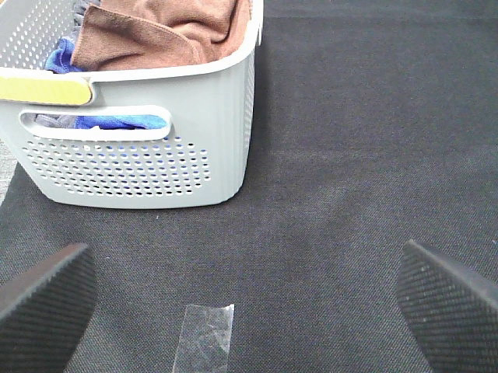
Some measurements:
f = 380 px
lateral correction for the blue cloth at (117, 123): left
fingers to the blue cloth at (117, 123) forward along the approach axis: 29.4 centimeters
